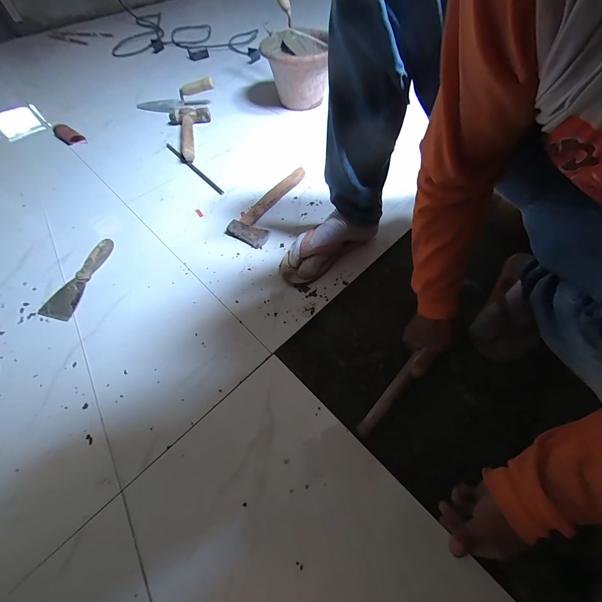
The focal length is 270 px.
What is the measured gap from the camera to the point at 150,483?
397 millimetres

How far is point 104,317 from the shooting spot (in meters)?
0.554

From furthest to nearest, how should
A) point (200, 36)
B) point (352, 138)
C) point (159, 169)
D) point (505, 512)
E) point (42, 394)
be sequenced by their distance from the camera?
point (200, 36) → point (159, 169) → point (42, 394) → point (352, 138) → point (505, 512)

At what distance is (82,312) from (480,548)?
764 millimetres

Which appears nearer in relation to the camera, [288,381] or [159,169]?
[288,381]

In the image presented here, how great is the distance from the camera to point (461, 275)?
15.95 inches

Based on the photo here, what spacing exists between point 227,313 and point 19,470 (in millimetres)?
395

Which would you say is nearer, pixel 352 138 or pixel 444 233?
pixel 444 233

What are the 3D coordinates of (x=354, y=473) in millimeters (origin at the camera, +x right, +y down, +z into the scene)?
(79, 253, 395)

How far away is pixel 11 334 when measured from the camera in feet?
1.806

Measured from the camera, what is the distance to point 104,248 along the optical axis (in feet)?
2.077

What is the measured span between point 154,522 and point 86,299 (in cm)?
45.2

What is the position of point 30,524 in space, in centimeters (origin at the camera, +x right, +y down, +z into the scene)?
(-38.2, 31.7, 38.2)

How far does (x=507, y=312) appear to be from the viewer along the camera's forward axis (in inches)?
19.92

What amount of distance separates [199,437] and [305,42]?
128.6 cm

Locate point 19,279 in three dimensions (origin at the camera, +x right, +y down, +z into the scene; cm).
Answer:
(-65.8, -5.0, 63.0)

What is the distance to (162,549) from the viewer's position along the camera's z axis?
1.151 feet

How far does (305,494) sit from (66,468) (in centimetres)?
37.0

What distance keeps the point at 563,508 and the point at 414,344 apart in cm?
23.8

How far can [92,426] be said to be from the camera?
0.446 metres

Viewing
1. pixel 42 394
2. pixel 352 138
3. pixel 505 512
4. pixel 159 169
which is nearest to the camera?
pixel 505 512

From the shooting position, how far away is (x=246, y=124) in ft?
3.089

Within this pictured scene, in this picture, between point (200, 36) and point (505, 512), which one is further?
point (200, 36)
